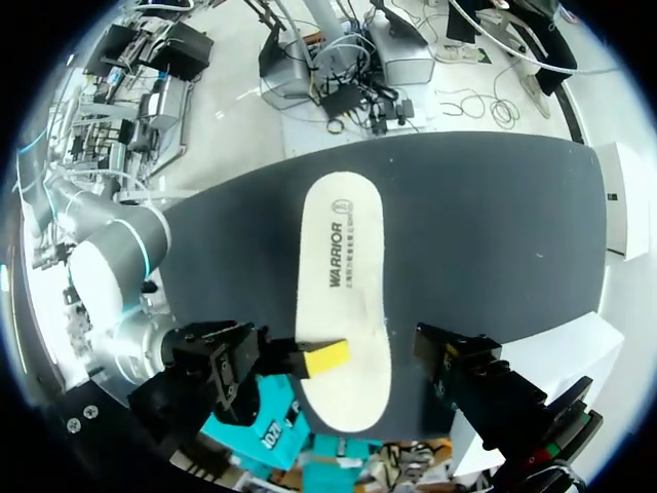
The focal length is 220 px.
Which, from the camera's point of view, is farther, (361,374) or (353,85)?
(353,85)

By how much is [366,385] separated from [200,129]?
1.850 metres

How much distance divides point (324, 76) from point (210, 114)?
3.417ft

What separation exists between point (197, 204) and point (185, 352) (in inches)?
18.36

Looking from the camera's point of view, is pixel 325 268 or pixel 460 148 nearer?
pixel 325 268

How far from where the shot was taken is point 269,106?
3.503ft

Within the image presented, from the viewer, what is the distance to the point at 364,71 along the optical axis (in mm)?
756

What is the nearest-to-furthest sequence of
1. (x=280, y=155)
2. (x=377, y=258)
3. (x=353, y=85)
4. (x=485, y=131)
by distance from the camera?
(x=377, y=258), (x=485, y=131), (x=353, y=85), (x=280, y=155)

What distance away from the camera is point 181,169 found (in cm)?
135.2

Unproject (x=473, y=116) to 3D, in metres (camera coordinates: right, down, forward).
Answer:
(0.739, -0.723, 0.805)

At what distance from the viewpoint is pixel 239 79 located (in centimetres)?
108.7

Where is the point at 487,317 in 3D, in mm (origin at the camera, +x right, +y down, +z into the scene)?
(261, 112, 293)

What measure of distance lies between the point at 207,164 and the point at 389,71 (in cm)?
129.7

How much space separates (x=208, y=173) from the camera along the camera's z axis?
1274mm

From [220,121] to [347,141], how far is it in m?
1.005

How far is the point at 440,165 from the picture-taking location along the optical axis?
276 millimetres

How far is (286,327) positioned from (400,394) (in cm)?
27.7

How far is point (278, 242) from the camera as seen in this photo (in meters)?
0.369

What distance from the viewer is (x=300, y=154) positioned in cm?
100.0

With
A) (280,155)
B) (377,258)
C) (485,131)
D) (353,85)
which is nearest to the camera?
(377,258)

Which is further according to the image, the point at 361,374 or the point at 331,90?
the point at 331,90

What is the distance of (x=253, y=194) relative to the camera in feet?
1.208

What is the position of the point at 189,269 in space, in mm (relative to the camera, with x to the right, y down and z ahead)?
(-366, 42, 458)
